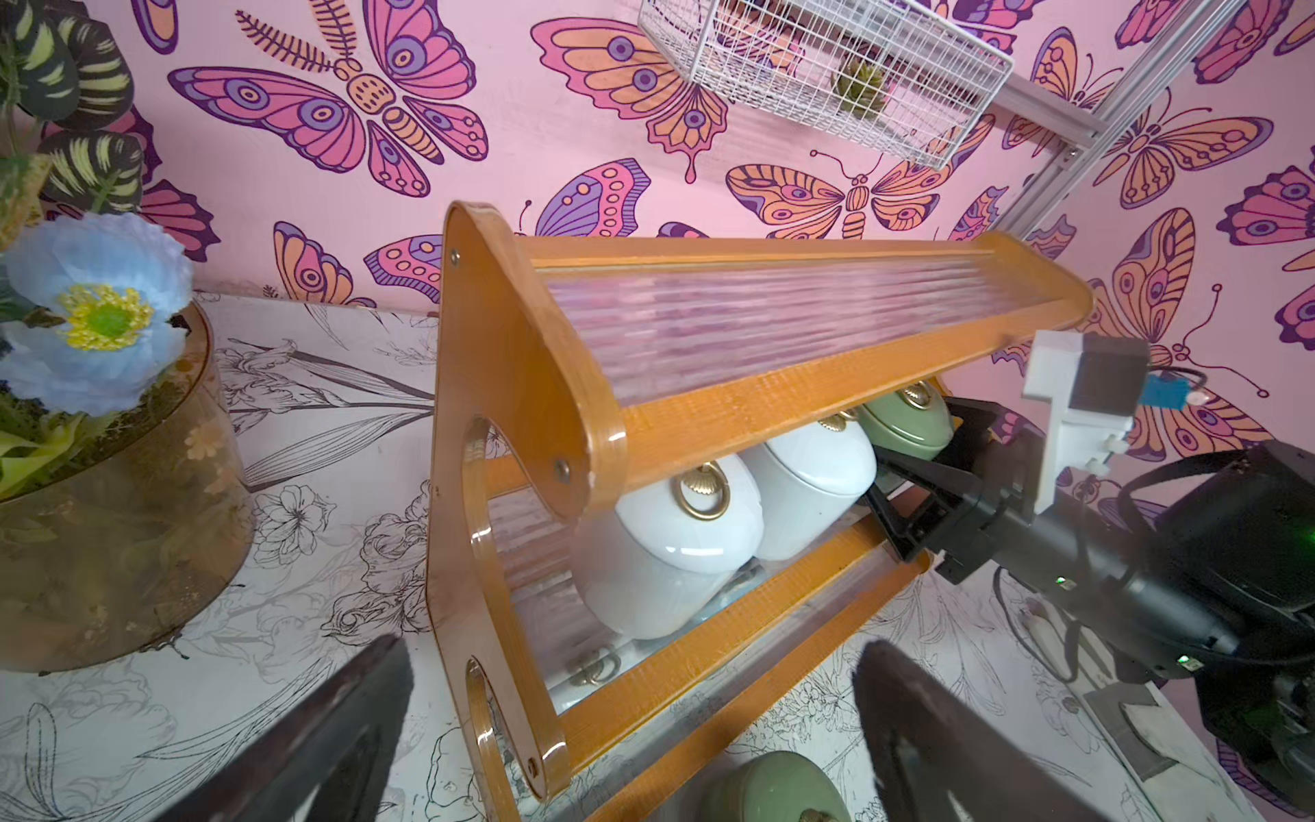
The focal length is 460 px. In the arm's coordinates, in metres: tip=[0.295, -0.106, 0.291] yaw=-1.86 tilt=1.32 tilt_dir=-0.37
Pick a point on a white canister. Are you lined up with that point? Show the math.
White canister: pixel (655, 555)
Where the gripper would land if lowered vertically: (532, 792)
Error right in the image ~ 0.026 m
Error up in the image ~ 0.059 m
Image right, in the arm's axes = (cos(yaw), sin(yaw)) = (cos(-1.86), sin(-1.86)) = (-0.285, -0.958)
Image up, in the arm's axes = (-sin(yaw), cos(yaw)) = (0.958, -0.285)
Move = error right * image right + error up * image up = 0.026 * (-0.285, -0.958) + 0.059 * (0.958, -0.285) = (0.049, -0.042) m
Goal = tip + move = (0.295, -0.106) + (0.049, -0.042) = (0.344, -0.148) m
Length of the move = sqrt(0.049**2 + (-0.042)**2) = 0.065 m
Lined up (within 0.02 m)? 0.065 >= 0.02, so no
